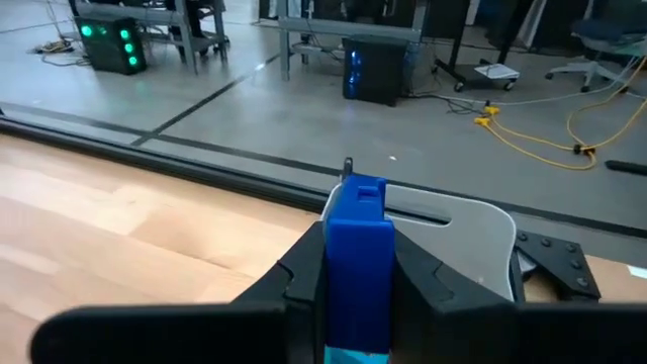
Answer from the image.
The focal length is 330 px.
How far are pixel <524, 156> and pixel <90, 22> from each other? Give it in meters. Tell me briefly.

~3.75 m

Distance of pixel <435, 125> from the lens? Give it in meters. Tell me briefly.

Depth: 2.44 m.

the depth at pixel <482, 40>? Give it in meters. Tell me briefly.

Roughly 3.68 m from the viewpoint.

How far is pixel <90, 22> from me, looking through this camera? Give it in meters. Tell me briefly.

Maybe 2.97 m.

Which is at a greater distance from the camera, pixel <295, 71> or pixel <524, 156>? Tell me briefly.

Pixel <295, 71>, I'd say.

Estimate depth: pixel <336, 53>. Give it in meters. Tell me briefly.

About 3.15 m.

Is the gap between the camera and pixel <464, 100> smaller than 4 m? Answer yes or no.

Yes.

